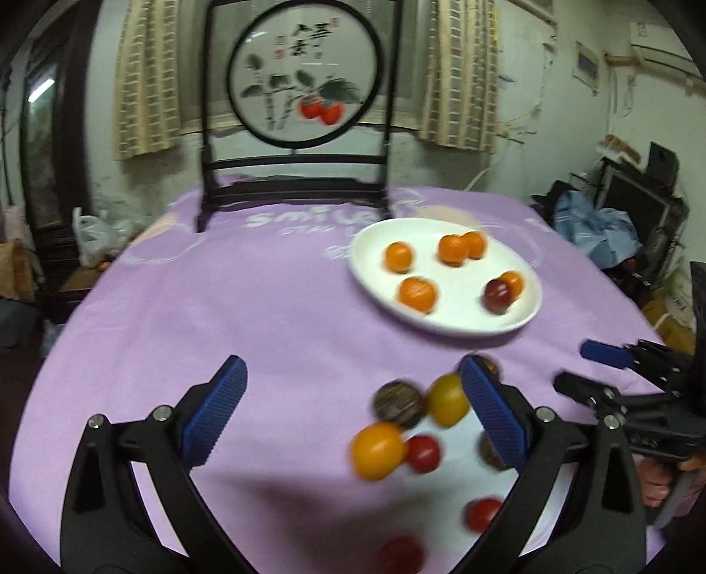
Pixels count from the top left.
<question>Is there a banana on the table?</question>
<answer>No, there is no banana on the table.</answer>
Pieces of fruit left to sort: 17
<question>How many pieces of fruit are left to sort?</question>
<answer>17 pieces</answer>
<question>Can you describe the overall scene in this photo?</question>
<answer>A gripper with blue pads reaches over a table covered in a light purple cloth, with various round fruits lying on it and more on a white dish. A dark stand holding a round painted panel is at the back of the table. Behind it are patterned curtains and pale walls, with a second gripper at the right.</answer>
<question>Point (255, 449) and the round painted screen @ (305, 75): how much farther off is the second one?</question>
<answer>About 19.5 cm.</answer>
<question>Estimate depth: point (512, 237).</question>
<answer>Around 44.2 cm.</answer>
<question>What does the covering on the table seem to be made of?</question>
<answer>Fabric or soft cloth</answer>
